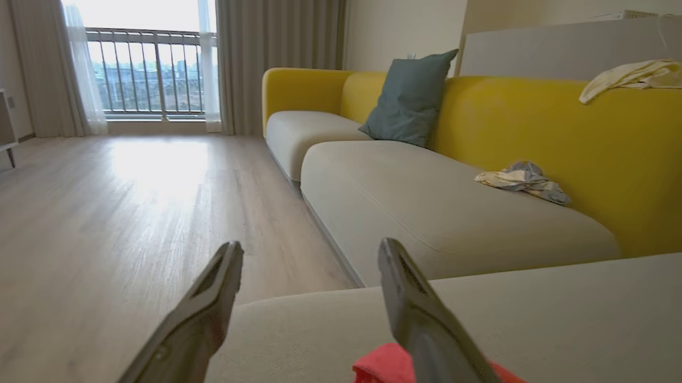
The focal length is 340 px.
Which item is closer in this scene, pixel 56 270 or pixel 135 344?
pixel 135 344

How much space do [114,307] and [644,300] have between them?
1.182 m

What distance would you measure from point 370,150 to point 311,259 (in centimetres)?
49.4

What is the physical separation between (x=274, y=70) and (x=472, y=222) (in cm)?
228.2

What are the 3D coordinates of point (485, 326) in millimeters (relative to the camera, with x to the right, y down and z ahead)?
(180, 171, 446)

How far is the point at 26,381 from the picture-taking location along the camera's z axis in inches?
26.33

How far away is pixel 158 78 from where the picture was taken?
3.229 metres

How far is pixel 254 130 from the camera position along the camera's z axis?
3546mm

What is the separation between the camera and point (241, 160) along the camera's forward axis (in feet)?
8.092

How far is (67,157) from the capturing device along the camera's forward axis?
2.257m

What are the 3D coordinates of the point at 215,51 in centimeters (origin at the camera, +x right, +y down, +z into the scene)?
(-124.9, -139.9, 329.9)

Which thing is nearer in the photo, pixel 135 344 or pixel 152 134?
pixel 135 344

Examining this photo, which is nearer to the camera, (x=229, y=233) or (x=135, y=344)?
(x=135, y=344)

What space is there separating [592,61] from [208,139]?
2746 mm

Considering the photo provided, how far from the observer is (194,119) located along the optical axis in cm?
337.9

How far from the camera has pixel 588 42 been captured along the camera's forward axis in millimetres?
1269

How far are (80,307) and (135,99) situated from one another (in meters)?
2.921

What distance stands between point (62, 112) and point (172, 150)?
1.218 meters

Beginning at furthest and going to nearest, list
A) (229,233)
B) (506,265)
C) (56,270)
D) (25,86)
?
(25,86), (229,233), (56,270), (506,265)

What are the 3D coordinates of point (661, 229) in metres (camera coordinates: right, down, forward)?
(0.731, 0.087, 0.831)

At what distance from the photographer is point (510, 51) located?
1583mm

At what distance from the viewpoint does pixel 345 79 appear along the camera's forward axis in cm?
275.4

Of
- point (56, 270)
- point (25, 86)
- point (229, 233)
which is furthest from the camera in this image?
point (25, 86)
